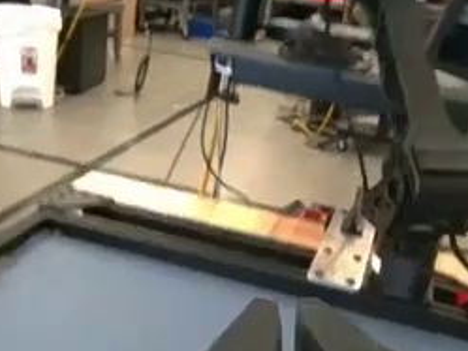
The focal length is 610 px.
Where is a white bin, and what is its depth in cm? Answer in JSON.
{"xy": [21, 25], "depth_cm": 368.1}
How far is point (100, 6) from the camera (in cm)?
460.4
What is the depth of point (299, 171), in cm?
333.0
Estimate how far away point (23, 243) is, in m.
0.602
